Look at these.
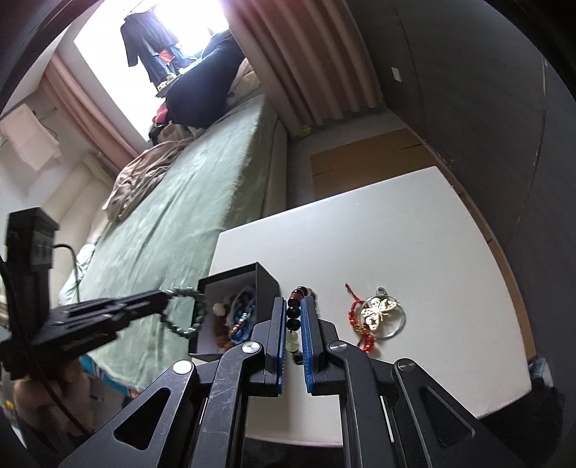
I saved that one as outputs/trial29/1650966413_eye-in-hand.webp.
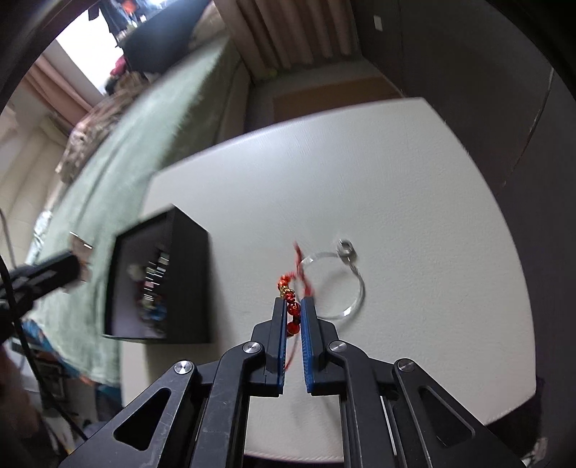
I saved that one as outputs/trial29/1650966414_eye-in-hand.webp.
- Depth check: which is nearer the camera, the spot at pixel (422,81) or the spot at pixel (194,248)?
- the spot at pixel (194,248)
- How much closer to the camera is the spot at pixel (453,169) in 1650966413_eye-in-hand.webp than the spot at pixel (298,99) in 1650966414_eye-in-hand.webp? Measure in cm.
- 25.1 cm
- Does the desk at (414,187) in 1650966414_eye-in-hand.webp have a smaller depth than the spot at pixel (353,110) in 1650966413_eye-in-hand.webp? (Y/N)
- Y
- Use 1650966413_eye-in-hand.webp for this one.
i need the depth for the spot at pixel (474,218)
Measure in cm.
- ~62.8 cm
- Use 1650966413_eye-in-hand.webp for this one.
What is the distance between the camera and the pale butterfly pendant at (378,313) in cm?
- ~22.5 cm
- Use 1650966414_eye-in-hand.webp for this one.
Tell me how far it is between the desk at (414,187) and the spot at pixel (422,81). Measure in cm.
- ~86.9 cm
